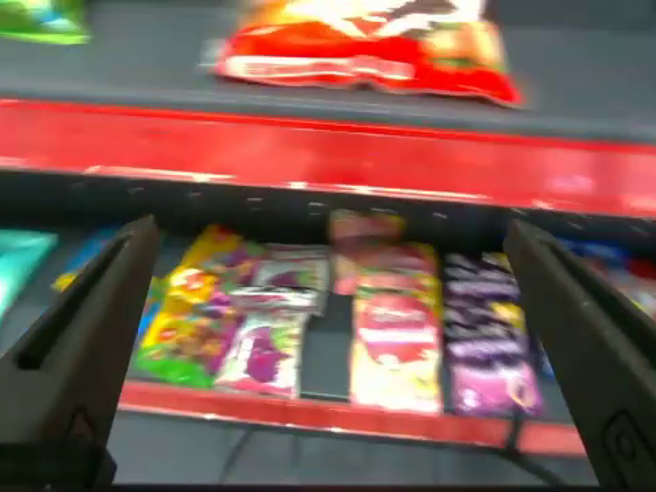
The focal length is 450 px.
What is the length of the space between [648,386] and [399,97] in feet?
0.697

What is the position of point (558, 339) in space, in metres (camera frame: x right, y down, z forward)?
(0.051, 0.021, 0.103)

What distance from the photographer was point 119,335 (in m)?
0.095

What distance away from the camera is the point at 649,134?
10.13 inches

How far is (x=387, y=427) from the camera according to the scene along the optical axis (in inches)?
22.72

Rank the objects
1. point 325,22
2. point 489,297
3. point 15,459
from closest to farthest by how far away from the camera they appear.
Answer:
point 15,459
point 325,22
point 489,297

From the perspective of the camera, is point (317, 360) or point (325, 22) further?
point (317, 360)

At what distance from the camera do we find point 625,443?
0.081m

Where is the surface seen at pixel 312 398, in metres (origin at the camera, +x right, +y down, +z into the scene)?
(-0.020, 0.193, 0.569)

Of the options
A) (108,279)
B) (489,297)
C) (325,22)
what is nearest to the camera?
(108,279)

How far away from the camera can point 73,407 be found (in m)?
0.072

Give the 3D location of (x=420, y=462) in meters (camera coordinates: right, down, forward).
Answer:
(0.177, 0.419, 0.876)

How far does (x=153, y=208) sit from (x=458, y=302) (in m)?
0.486

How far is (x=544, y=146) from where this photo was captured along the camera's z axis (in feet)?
0.812

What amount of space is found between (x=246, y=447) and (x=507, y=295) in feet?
1.851

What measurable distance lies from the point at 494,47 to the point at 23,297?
67.9cm

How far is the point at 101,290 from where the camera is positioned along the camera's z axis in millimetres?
91

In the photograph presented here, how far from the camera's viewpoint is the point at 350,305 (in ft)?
2.118

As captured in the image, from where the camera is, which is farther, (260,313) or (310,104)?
(260,313)

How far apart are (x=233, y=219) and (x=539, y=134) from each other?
1.771ft

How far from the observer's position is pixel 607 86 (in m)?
0.292

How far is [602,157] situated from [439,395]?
404mm

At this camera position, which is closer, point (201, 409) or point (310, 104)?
point (310, 104)
